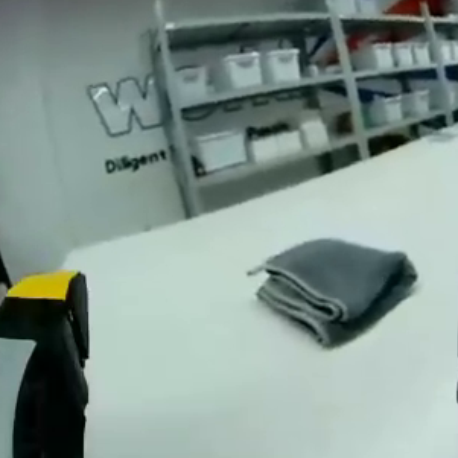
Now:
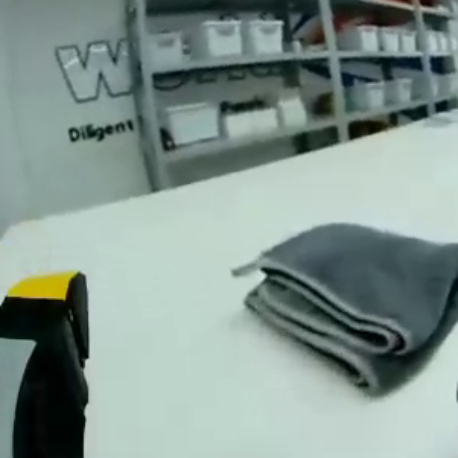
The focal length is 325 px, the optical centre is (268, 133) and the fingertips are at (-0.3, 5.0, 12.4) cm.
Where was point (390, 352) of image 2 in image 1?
[336, 319]
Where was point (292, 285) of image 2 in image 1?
[285, 280]
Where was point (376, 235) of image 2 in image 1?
[345, 246]
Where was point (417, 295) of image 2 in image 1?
[358, 283]
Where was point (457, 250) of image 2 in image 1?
[396, 254]
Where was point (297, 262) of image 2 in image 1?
[289, 265]
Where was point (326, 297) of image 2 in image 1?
[303, 286]
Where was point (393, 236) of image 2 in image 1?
[356, 247]
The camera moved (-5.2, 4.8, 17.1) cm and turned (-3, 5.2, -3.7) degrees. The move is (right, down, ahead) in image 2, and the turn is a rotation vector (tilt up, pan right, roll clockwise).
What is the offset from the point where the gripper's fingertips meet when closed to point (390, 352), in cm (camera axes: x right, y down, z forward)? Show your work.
In image 1: (336, 319)
Lens distortion: too large to triangulate
Depth by eye: about 19.1 cm
Right of the camera: about 9.2 cm
Down from the camera: about 16.6 cm
From the fingertips = (right, down, depth) - fingertips = (9.2, 16.6, 19.1) - (-0.3, 5.0, 12.4) = (9.5, 11.6, 6.7) cm
Between the fingers? no
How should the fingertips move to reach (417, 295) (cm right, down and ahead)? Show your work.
In image 1: (358, 283)
Lens distortion: too large to triangulate
Depth by eye: about 22.5 cm
Right of the camera: about 12.4 cm
Down from the camera: about 13.6 cm
From the fingertips = (right, down, depth) - fingertips = (12.4, 13.6, 22.5) - (-0.3, 5.0, 12.4) = (12.7, 8.6, 10.1) cm
Between the fingers? no
